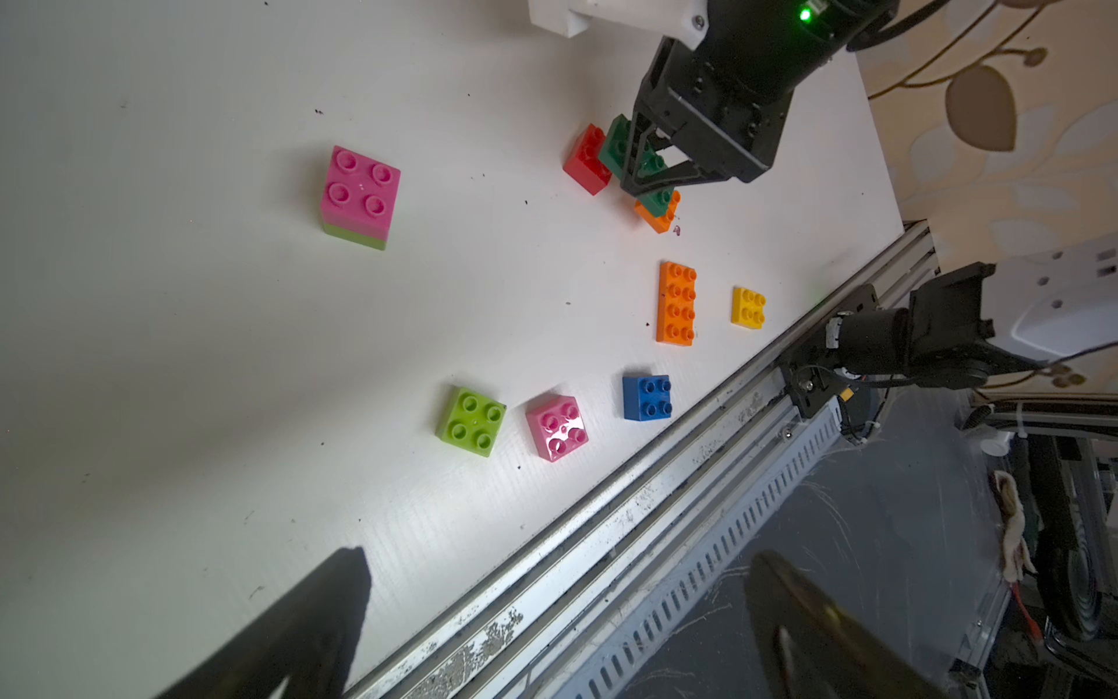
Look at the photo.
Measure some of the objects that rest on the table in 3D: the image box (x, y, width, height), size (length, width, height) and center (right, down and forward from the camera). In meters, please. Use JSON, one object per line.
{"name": "red toy brick", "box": [563, 123, 49, 72], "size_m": [0.039, 0.033, 0.016], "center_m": [0.025, -0.133, 0.294]}
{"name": "blue toy brick", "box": [622, 375, 51, 46], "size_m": [0.031, 0.029, 0.019], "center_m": [0.067, 0.035, 0.302]}

